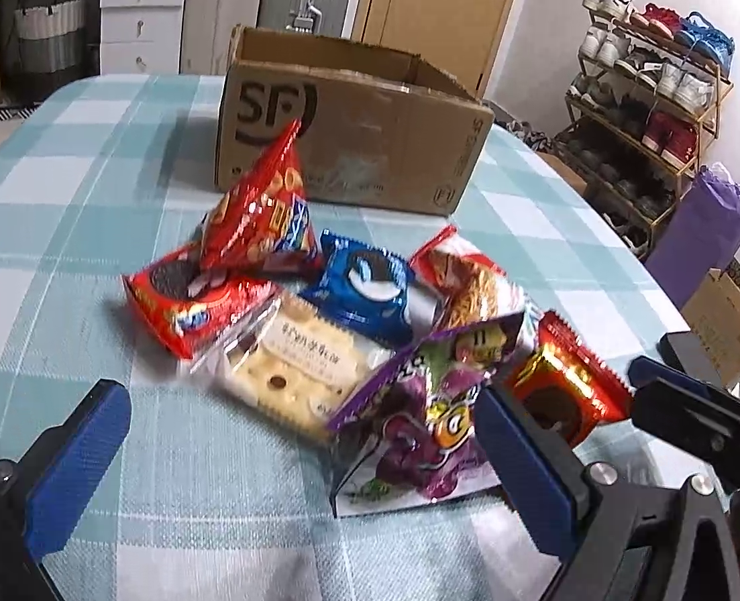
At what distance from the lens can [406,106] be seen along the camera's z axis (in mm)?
313

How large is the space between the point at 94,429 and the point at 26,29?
7.003 ft

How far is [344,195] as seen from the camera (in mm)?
370

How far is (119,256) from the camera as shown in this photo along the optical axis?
252 millimetres

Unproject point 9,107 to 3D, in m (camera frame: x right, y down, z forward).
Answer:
(-1.678, -0.900, 1.235)

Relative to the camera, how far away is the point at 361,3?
2.00 metres

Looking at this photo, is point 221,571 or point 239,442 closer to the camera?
point 221,571

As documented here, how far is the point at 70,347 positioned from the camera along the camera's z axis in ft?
0.63

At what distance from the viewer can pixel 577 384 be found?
0.623 feet

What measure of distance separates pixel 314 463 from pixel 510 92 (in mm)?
3007

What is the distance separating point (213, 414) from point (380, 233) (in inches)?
8.59

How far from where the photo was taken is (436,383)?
0.18 metres

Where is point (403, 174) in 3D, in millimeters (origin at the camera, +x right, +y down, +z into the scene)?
(32, -114, 364)

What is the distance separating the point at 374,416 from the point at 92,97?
21.89 inches

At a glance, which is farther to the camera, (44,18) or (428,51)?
(428,51)

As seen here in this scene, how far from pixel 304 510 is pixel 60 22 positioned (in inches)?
82.41

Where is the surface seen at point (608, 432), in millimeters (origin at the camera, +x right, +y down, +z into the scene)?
(187, 103, 269)

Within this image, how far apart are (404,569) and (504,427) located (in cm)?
12.3

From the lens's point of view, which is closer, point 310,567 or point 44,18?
point 310,567

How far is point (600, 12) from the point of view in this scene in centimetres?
143.9

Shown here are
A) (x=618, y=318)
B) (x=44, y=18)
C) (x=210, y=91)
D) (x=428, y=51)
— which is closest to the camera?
(x=618, y=318)

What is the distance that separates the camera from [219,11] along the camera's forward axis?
137.5cm

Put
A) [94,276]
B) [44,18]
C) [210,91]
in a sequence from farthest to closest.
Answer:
[44,18] → [210,91] → [94,276]
